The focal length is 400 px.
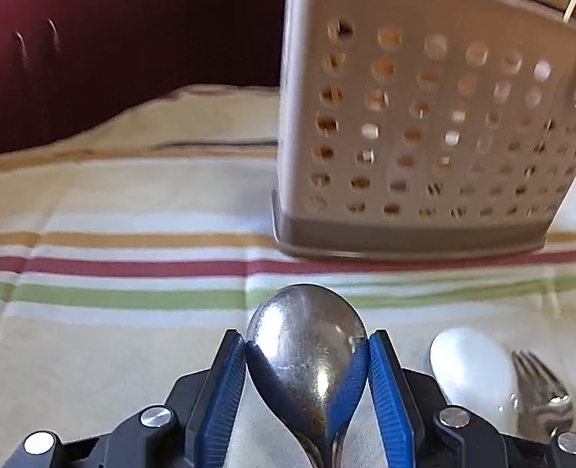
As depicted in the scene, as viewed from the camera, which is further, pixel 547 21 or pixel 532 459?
pixel 547 21

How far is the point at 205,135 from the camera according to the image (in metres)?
0.329

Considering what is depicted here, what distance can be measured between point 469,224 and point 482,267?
29mm

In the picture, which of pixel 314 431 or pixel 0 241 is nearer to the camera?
pixel 314 431

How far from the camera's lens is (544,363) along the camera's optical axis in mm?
161

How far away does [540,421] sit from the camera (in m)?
0.136

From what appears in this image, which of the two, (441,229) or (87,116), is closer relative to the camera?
(441,229)

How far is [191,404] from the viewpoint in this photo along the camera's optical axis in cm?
8.2

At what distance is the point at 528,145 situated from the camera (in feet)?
0.554

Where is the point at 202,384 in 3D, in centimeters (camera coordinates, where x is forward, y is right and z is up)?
(9.0, -2.1, -3.6)

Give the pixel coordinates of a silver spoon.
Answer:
(308, 377)

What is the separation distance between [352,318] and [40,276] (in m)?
0.167

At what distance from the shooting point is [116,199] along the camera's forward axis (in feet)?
0.774

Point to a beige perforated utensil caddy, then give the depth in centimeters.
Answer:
[424, 137], 16.4 centimeters

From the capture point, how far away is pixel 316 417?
9.9 cm

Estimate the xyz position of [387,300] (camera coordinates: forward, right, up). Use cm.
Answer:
(18.9, 4.9, -3.3)

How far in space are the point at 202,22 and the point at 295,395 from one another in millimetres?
843

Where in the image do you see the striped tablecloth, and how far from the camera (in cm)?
(49,279), 18.3 cm

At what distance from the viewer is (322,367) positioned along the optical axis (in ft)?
0.349

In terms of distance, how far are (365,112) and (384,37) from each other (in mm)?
33

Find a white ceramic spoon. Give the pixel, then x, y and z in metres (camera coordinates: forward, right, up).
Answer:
[473,377], at (0.139, 0.074, -0.057)

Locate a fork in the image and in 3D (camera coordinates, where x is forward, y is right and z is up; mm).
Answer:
(541, 396), at (145, 116, -75)
